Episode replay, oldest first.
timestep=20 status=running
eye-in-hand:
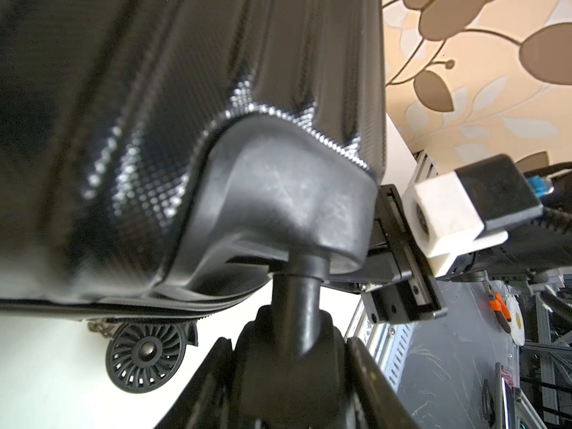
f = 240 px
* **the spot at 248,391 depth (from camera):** 65 mm
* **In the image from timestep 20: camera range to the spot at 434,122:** 580 mm
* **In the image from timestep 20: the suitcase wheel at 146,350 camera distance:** 192 mm
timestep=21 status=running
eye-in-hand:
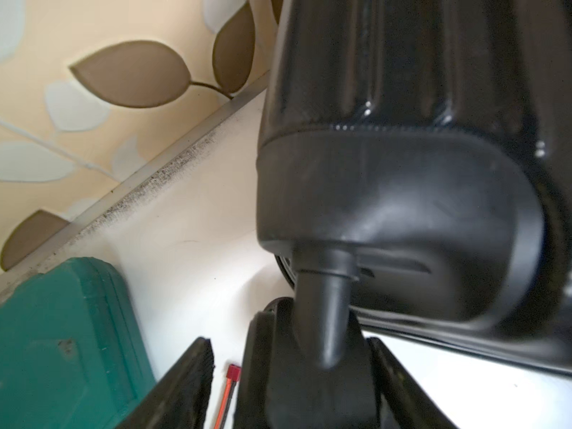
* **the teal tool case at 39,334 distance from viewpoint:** 217 mm
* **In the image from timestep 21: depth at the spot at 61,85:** 223 mm
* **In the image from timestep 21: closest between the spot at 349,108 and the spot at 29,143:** the spot at 349,108
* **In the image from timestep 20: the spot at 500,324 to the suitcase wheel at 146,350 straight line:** 832 mm
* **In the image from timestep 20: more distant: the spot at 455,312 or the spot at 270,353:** the spot at 455,312
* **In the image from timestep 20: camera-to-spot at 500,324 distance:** 635 mm
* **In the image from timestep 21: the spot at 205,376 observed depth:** 89 mm
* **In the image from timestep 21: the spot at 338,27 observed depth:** 68 mm
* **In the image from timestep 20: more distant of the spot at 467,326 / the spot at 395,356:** the spot at 467,326
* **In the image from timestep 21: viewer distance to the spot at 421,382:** 225 mm
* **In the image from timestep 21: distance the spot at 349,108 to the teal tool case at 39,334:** 311 mm
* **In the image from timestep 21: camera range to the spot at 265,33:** 319 mm
